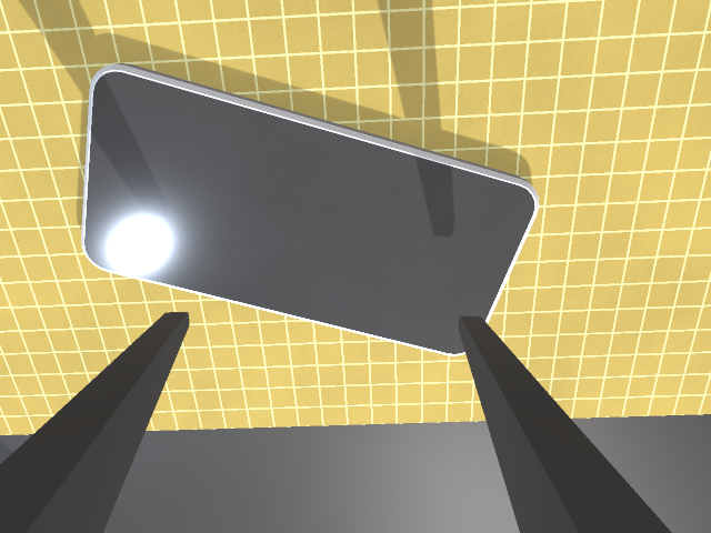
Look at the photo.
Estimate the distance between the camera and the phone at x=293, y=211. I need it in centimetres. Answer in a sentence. Its depth is about 17.2 centimetres.
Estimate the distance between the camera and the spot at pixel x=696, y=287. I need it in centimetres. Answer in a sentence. Its depth is about 19.1 centimetres.
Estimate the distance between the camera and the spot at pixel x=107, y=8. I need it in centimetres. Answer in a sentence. Its depth is about 15.5 centimetres.
